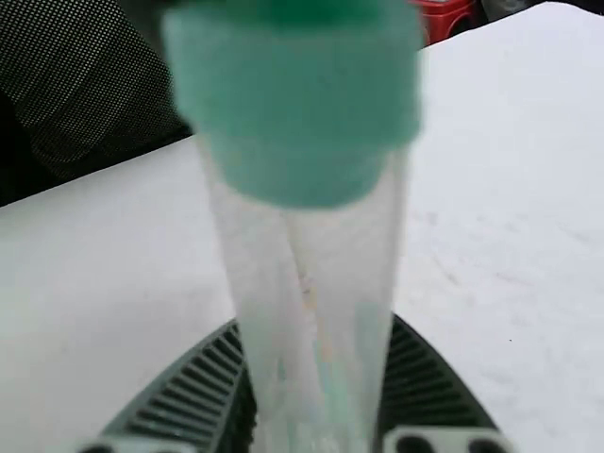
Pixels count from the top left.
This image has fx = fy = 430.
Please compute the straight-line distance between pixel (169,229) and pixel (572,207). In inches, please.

11.9

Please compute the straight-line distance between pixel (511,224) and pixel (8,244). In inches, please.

16.4

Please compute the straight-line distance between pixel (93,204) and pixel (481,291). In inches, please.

13.5

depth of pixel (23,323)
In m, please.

0.312

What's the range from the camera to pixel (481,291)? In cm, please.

25.8

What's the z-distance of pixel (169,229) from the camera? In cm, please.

35.5

